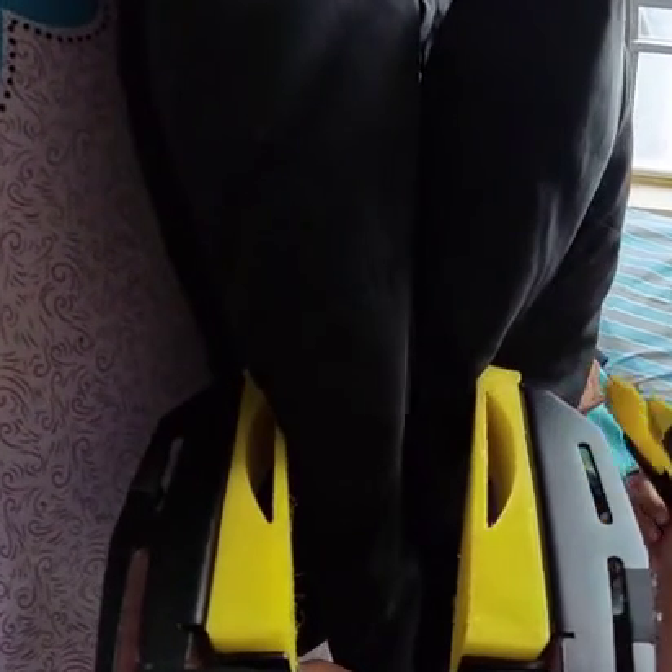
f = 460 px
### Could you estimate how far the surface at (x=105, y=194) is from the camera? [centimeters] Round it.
14

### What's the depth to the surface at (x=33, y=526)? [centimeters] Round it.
12

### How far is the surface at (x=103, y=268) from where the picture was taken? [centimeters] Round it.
14

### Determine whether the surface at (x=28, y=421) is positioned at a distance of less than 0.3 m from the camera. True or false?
true

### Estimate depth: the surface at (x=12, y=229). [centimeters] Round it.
11

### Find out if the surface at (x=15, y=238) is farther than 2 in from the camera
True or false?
true

